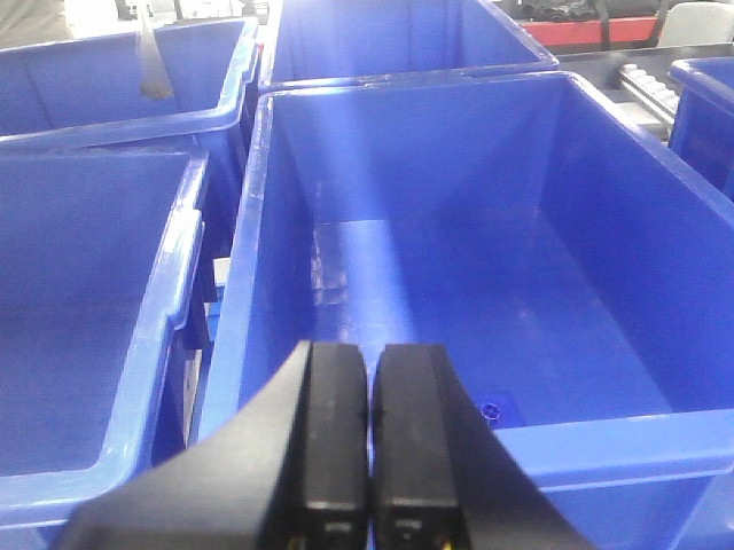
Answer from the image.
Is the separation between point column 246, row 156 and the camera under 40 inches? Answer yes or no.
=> Yes
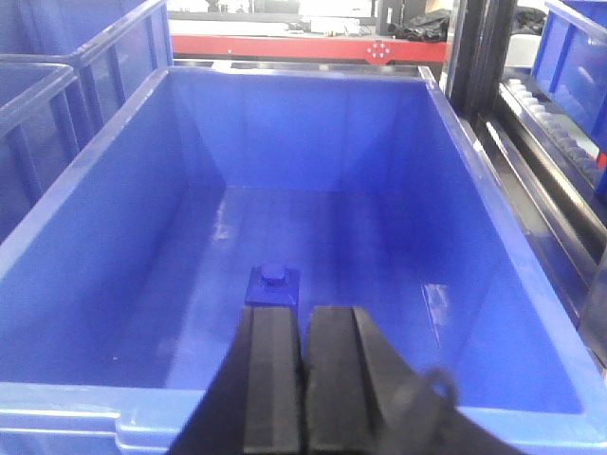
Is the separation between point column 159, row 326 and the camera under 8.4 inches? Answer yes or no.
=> No
